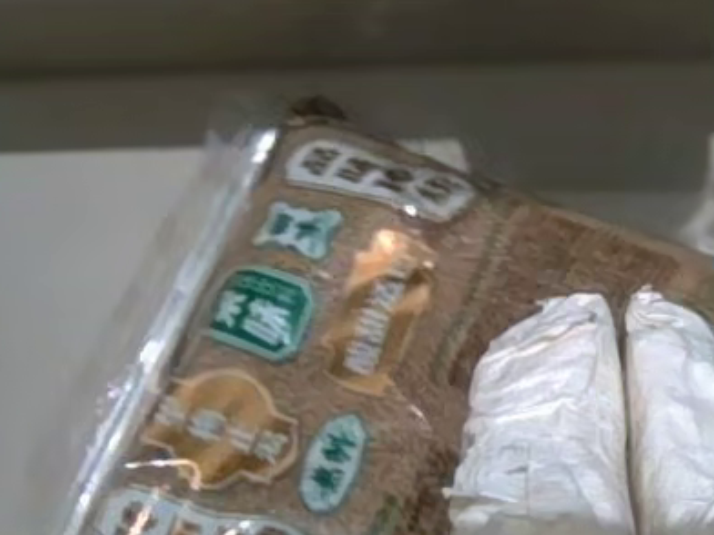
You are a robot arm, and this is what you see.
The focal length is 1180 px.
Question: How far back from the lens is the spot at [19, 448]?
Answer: 0.448 m

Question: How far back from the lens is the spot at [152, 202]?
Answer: 0.459 m

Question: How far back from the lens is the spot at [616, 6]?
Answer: 0.399 m

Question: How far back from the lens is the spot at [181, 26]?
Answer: 0.440 m

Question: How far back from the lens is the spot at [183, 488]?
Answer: 0.361 m

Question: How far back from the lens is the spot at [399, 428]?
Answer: 0.348 m

